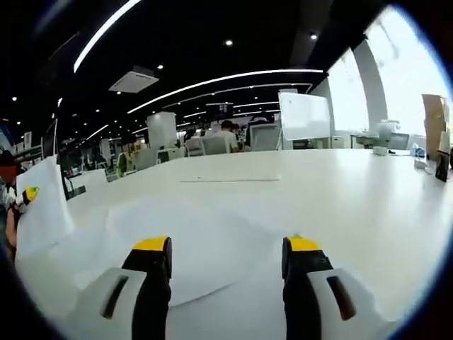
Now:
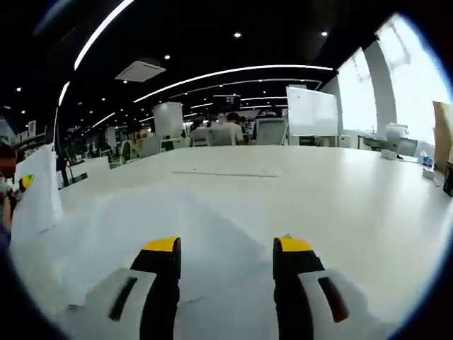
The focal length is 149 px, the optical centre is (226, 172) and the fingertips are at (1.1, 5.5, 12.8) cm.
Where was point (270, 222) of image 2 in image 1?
[274, 222]
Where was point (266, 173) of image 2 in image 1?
[265, 177]
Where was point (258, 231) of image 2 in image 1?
[264, 232]
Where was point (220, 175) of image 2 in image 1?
[221, 182]
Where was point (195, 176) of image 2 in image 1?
[197, 185]
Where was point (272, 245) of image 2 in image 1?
[281, 244]
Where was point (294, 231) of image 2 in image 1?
[302, 231]
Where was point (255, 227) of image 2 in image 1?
[260, 228]
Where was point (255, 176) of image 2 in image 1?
[255, 180]
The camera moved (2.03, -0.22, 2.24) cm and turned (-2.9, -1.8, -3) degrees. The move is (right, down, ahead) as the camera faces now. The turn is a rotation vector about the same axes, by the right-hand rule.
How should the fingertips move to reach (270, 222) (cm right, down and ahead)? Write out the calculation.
Match in image 1: (274, 222)
Lens distortion: small
Corrected for the turn = (274, 222) rotated by (2.9, 1.8, 3) degrees = (276, 217)
Parallax in x = 276 - 270 = 6 px, too small to triangulate
Depth by eye ≈ 17.3 cm
Right of the camera ≈ 5.5 cm
Down from the camera ≈ 6.2 cm
From the fingertips = (right, down, depth) - fingertips = (5.5, 6.2, 17.3) - (1.1, 5.5, 12.8) = (4.4, 0.7, 4.5) cm
If I closed now, would that point be between the fingertips? no
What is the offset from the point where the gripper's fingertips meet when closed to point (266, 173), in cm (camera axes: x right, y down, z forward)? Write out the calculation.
Match in image 1: (265, 177)
Lens distortion: small
Corrected for the turn = (265, 177) rotated by (2.9, 1.8, 3) degrees = (270, 172)
Parallax in x = 270 - 266 = 4 px, too small to triangulate
Depth by eye ≈ 36.0 cm
Right of the camera = (x - centre x) × depth / focal length = (266 - 226) × 36.0 / 149 = 9.7 cm
Down from the camera = (y - centre y) × depth / focal length = (173 - 172) × 36.0 / 149 = 0.2 cm
From the fingertips = (right, down, depth) - fingertips = (9.7, 0.2, 36.0) - (1.1, 5.5, 12.8) = (8.6, -5.3, 23.2) cm
If I closed now, would that point be between the fingertips? no
